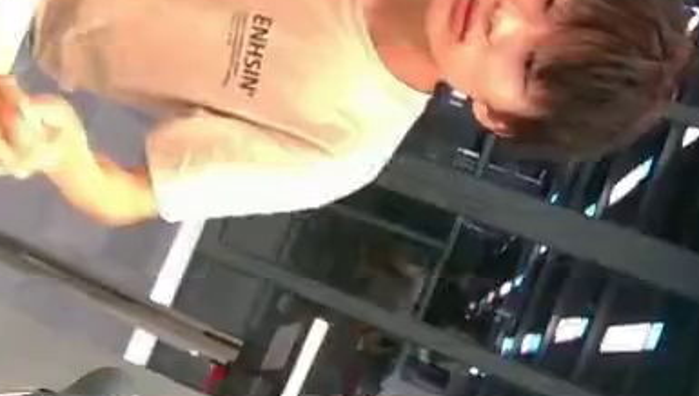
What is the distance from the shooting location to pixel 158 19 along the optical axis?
3.058 ft

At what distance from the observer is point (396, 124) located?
976mm

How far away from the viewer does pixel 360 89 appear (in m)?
0.938

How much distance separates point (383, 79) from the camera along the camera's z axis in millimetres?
942

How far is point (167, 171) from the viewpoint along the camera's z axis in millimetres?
872

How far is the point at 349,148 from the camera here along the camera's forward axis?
955 mm

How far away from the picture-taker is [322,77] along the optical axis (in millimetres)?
929

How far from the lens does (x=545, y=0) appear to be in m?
0.829

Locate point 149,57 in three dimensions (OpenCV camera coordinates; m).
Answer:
(-0.244, -0.171, 0.937)

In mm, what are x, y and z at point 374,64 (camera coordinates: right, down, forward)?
(25, -154, 935)

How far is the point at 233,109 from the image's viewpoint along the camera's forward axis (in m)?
0.934
